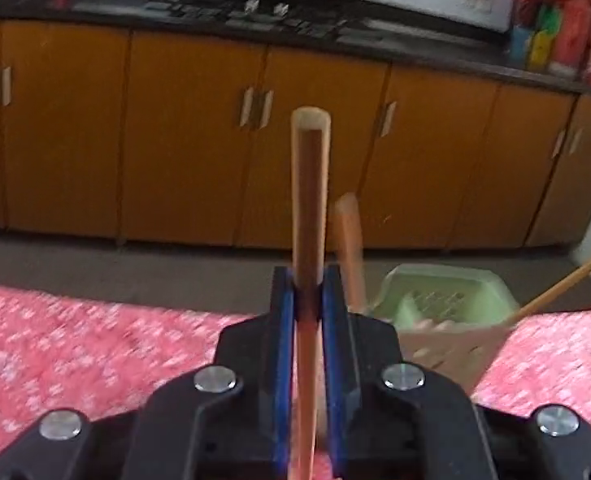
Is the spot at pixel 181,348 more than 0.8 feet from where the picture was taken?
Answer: yes
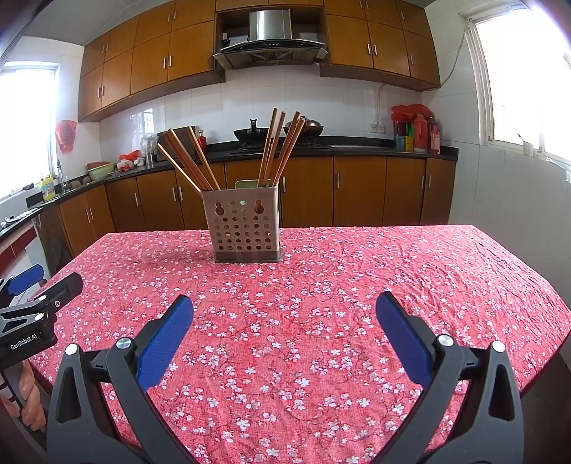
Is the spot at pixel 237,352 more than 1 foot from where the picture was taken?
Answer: no
